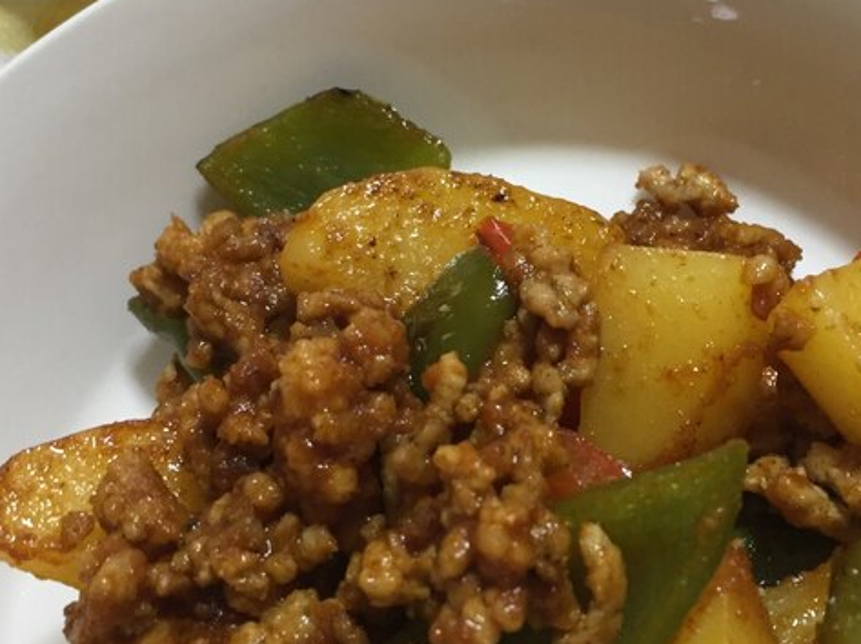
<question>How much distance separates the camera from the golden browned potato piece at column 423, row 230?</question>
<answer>0.249 m</answer>
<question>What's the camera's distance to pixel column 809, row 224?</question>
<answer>0.271 m</answer>
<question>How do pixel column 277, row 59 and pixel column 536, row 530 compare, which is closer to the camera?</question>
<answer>pixel column 536, row 530</answer>
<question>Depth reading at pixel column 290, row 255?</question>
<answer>0.248 m</answer>
